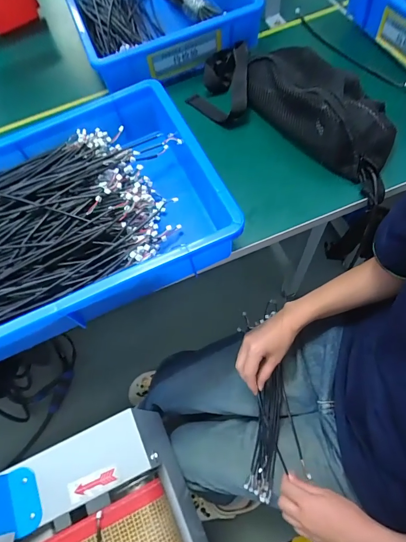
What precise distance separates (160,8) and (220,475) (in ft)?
3.042

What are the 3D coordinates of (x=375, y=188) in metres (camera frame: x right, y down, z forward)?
(0.233, -0.111, 0.450)

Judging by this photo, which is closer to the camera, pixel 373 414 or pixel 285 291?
pixel 373 414

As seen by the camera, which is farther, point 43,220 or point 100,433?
point 100,433

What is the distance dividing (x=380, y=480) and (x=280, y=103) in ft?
1.764

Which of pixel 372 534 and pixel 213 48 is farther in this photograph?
pixel 213 48

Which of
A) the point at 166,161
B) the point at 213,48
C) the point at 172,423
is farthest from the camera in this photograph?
the point at 172,423

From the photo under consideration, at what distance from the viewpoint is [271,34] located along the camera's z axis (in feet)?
2.045

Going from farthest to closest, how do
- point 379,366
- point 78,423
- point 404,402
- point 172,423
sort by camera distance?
point 78,423 → point 172,423 → point 379,366 → point 404,402

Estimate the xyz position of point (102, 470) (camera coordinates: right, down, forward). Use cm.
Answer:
(-13.6, 27.2, 43.8)

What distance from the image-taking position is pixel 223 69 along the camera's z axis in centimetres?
54.8

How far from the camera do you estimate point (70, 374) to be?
1.054 meters

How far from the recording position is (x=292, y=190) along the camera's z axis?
46.9cm

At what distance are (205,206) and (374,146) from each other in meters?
0.236

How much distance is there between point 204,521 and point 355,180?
2.983 feet

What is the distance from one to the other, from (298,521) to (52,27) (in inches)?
43.76

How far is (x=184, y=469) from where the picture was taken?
586mm

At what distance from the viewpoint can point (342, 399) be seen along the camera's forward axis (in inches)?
18.86

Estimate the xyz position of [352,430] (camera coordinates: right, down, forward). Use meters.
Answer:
(0.209, 0.224, 0.457)

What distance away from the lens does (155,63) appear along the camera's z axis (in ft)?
1.826

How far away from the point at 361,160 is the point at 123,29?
0.489 meters

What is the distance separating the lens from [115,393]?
1059 millimetres

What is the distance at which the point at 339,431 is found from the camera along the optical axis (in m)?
0.473
